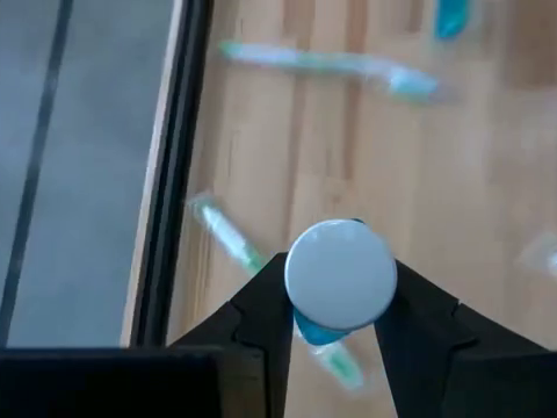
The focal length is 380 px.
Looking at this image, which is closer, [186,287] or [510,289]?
[510,289]

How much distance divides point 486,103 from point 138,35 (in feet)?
5.20

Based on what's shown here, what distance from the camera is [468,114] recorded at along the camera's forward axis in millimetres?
257

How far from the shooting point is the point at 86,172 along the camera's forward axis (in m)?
1.53

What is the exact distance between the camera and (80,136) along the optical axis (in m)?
1.56

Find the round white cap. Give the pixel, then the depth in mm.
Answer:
[341,275], 75 mm

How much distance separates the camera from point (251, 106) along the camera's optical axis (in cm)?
31.8

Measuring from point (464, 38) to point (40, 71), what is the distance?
191.7cm

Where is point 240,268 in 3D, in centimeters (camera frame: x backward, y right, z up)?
(-29.9, -2.9, -4.7)

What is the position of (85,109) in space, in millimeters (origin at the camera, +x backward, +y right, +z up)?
(-1574, -786, 405)

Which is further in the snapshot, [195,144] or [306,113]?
[195,144]

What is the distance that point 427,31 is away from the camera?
0.28 m

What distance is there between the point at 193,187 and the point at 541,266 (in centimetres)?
26.3

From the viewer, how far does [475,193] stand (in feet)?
0.81

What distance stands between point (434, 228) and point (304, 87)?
5.90 inches

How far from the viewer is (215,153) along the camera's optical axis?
12.72 inches

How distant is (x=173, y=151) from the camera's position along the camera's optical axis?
31.4cm

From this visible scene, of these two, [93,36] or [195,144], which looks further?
[93,36]
